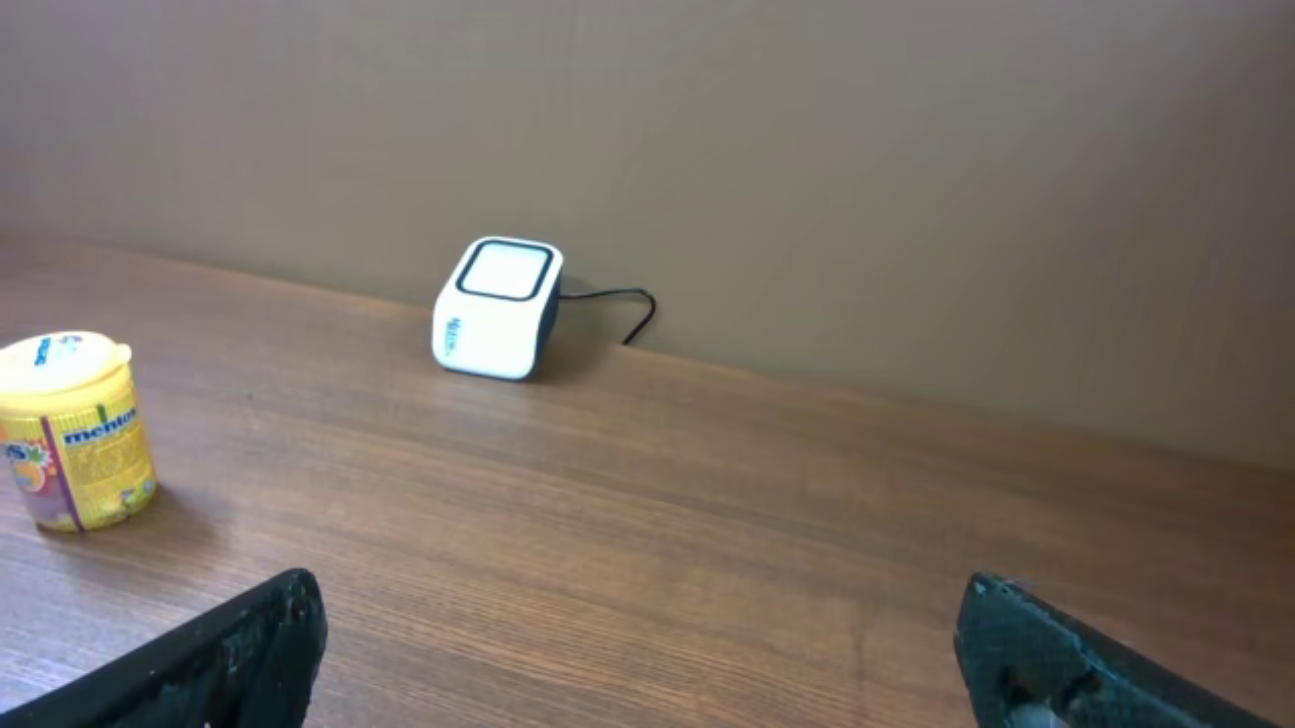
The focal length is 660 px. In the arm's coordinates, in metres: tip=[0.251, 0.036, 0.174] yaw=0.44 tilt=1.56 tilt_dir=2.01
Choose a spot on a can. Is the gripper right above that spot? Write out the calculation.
Can: at (73, 437)
Going straight down, the gripper lands: below the image
Gap right in the image ≈ -0.266 m
Gap up in the image ≈ 0.199 m
Image right, in the arm's axes = (cos(yaw), sin(yaw)) = (cos(0.44), sin(0.44)) = (0.905, 0.426)
Image up, in the arm's axes = (-sin(yaw), cos(yaw)) = (-0.426, 0.905)
Move = gap right * image right + gap up * image up = -0.266 * (0.905, 0.426) + 0.199 * (-0.426, 0.905) = (-0.326, 0.067) m
Target = tip + move = (0.251, 0.036) + (-0.326, 0.067) = (-0.075, 0.103) m
Length of the move = sqrt((-0.326)^2 + 0.067^2) = 0.333 m
Lined up (within 0.02 m)? 0.333 >= 0.02, so no
